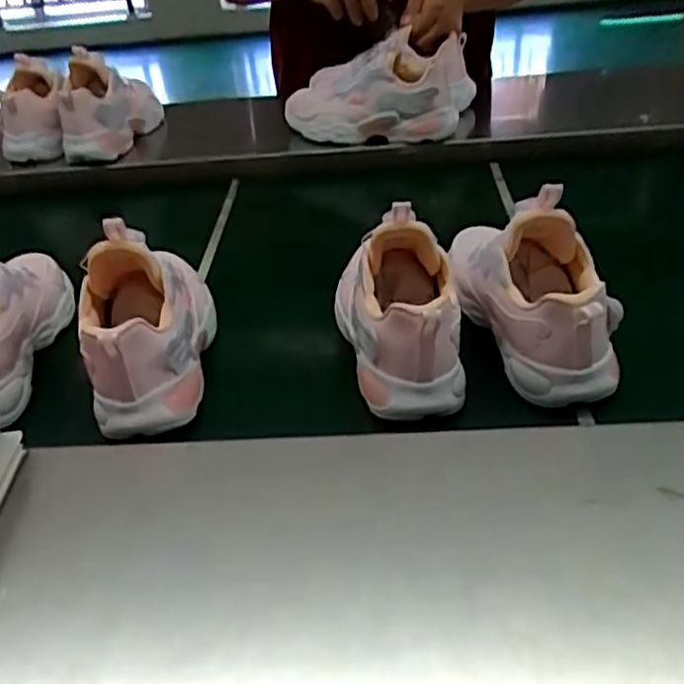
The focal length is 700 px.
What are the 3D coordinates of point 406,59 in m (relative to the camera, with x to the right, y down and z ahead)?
(0.077, -0.335, 0.835)

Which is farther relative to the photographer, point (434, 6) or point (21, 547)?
point (434, 6)

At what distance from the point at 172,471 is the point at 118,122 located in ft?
2.02

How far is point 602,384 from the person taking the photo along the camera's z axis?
1.557 feet

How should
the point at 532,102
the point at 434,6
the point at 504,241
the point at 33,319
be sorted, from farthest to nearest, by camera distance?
the point at 532,102 > the point at 434,6 > the point at 33,319 > the point at 504,241

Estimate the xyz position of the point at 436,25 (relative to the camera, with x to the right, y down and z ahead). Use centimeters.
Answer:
(11.2, -37.6, 83.4)

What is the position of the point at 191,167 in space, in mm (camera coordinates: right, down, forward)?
(-191, -221, 890)

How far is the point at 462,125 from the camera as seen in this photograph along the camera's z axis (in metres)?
0.92

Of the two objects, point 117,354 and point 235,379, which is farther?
point 235,379

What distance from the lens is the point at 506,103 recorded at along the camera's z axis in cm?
120.7

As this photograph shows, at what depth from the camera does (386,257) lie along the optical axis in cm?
52.2

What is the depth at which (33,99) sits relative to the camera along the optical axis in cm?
92.2

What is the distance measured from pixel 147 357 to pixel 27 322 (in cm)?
13.9

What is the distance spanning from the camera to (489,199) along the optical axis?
0.87m

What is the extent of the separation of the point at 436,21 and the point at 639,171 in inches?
12.47

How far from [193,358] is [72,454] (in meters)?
0.12

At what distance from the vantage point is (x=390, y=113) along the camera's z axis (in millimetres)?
824

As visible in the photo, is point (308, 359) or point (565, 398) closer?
point (565, 398)

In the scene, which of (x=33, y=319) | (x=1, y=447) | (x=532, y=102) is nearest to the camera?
(x=1, y=447)

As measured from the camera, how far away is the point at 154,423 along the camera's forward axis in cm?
49.4

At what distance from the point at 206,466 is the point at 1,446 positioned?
12.8 cm

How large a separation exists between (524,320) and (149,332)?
0.26 metres

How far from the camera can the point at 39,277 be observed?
626 millimetres
